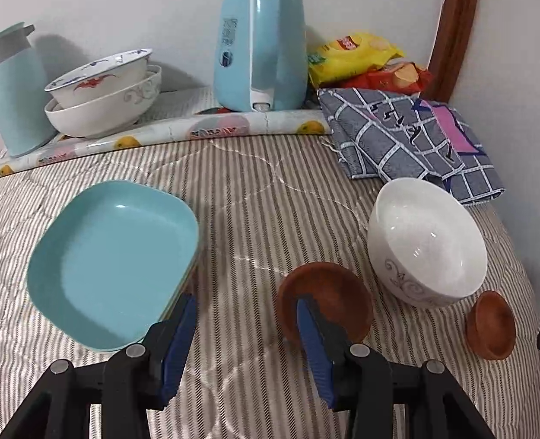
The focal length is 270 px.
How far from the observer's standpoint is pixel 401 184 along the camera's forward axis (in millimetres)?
224

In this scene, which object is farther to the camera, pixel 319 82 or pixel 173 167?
pixel 319 82

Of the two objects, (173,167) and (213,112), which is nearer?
(173,167)

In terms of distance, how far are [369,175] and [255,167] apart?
0.440 ft

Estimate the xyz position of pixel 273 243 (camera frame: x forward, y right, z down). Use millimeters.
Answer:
(239, 3, 22)

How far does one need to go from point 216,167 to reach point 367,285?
0.672ft

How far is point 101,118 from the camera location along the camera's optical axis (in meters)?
0.27

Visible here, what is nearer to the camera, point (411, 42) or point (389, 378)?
point (389, 378)

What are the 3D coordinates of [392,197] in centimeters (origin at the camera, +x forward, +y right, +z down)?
(22.1, 11.1, -2.1)

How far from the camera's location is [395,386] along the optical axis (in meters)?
0.06

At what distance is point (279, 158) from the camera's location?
12.50 inches

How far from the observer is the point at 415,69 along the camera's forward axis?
326mm

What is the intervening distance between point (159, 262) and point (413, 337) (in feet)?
0.75

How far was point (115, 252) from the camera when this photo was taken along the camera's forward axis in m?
0.20

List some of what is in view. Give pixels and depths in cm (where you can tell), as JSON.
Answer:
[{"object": "white bowl", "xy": [427, 241], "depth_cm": 22.7}, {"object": "teal thermos jug", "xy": [10, 92]}, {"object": "blue kettle", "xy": [260, 45], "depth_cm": 24.0}, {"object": "folded checked cloth", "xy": [407, 135], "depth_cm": 30.9}]

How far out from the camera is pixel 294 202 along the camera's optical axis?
27.3cm

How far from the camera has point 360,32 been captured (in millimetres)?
411

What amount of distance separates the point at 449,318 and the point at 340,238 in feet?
0.46
